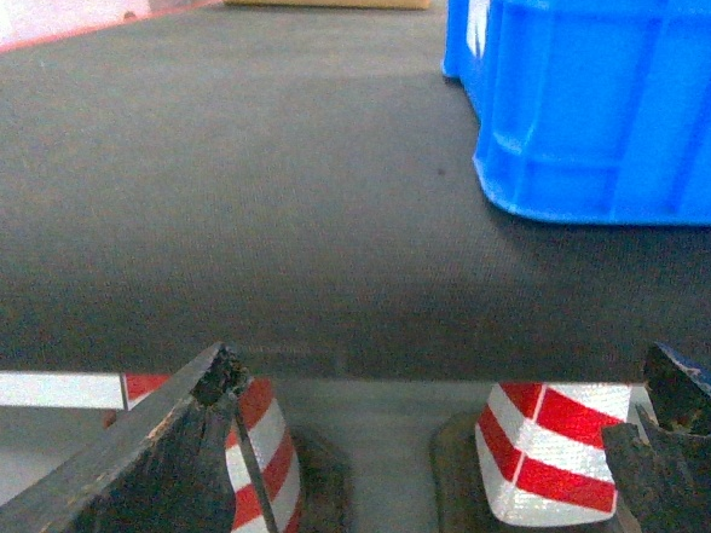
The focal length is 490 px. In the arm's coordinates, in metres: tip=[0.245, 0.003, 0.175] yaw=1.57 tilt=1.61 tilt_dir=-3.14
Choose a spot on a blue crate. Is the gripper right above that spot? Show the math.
Blue crate: pixel (619, 85)
Spot straight below the gripper: (437, 493)
Offset right in the image ≈ 0.077 m
Offset up in the image ≈ 0.118 m
Image right, in the arm's axes = (cos(yaw), sin(yaw)) = (cos(1.57), sin(1.57)) = (0.001, 1.000)
Image up, in the arm's axes = (-sin(yaw), cos(yaw)) = (-1.000, 0.001)
Move = offset right * image right + offset up * image up = 0.077 * (0.001, 1.000) + 0.118 * (-1.000, 0.001) = (-0.118, 0.077) m
Goal = tip + move = (0.245, 0.003) + (-0.118, 0.077) = (0.127, 0.080) m
Length of the move = sqrt((-0.118)^2 + 0.077^2) = 0.141 m
Lined up (within 0.02 m)? 0.141 >= 0.02, so no
